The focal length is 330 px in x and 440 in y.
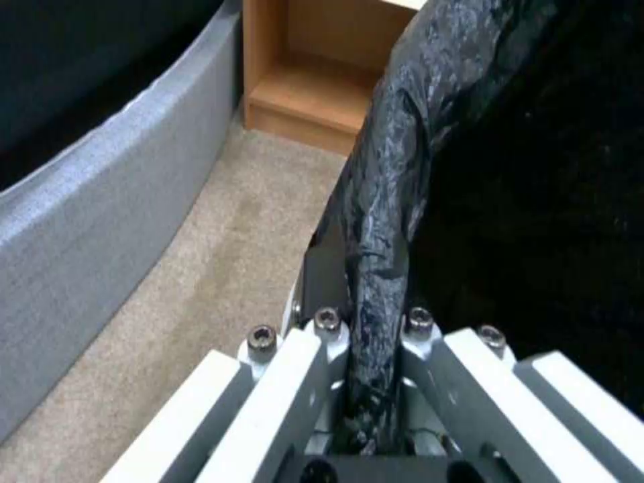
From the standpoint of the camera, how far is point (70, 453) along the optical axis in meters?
0.370

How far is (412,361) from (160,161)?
49.9cm

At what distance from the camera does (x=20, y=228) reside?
325 millimetres

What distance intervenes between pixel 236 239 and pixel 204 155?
0.155 metres

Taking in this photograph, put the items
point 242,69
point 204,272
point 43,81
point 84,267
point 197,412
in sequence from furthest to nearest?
point 242,69, point 204,272, point 84,267, point 43,81, point 197,412

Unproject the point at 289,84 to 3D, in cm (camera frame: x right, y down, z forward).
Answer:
(-8.1, -30.2, 83.9)

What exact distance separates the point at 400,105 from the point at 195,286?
0.485 m

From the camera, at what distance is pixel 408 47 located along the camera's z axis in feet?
0.364

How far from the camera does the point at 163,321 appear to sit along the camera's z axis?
0.482 meters

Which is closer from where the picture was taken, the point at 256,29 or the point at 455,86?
the point at 455,86

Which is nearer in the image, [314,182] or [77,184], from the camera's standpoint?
[77,184]

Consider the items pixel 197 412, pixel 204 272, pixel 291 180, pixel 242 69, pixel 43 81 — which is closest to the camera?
pixel 197 412

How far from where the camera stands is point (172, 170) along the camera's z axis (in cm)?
53.4

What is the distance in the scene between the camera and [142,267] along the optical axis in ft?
1.664

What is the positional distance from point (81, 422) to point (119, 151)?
25.3 cm

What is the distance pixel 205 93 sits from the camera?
0.613 meters

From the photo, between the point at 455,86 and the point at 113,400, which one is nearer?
the point at 455,86

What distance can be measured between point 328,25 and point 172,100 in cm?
58.5

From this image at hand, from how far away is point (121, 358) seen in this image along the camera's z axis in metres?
0.441

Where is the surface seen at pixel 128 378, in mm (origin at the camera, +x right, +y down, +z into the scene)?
(-254, 135, 428)

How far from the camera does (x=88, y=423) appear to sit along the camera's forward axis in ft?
1.280

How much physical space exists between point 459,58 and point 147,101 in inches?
19.37

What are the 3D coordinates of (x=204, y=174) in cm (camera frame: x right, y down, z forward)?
(-23.6, -10.2, 66.0)
